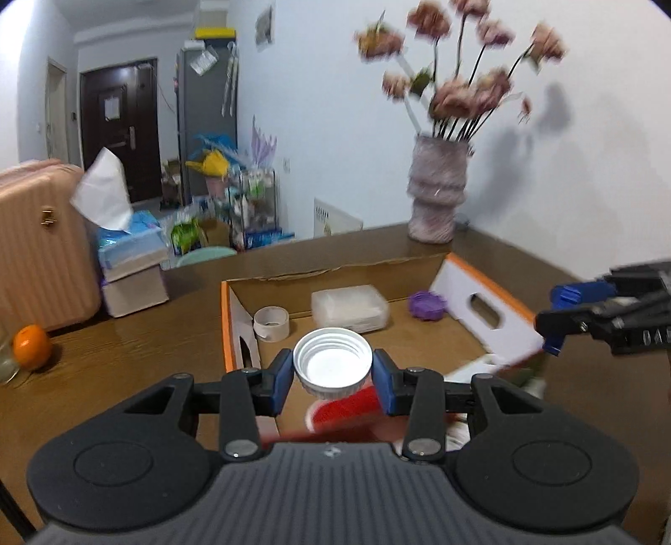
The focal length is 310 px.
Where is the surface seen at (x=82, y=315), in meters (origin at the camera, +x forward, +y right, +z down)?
(0.350, -0.371, 0.052)

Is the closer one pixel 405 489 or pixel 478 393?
pixel 405 489

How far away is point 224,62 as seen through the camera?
2.253 metres

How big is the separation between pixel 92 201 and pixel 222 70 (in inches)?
108.76

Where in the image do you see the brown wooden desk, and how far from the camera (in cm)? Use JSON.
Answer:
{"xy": [126, 356], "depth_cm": 32.8}

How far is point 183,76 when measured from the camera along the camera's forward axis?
6.974 feet

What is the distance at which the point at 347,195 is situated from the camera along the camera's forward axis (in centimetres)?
136.1

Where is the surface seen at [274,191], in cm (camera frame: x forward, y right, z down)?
(203.1, -40.3, -59.6)

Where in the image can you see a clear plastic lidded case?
[349,308]

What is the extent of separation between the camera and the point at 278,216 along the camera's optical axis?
2.118 metres

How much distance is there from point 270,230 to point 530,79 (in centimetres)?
180.8

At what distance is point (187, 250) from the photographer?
7.542 ft

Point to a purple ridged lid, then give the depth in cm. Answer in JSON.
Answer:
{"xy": [428, 305], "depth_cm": 41.8}

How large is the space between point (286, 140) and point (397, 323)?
66.52 inches

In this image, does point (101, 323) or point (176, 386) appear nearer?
point (176, 386)

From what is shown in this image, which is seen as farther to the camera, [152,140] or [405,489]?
[152,140]

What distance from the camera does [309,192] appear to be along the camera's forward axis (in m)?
1.662

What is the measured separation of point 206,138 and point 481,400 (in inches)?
107.69

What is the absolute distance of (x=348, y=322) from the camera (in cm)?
36.6

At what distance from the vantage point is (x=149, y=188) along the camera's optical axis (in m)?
3.820
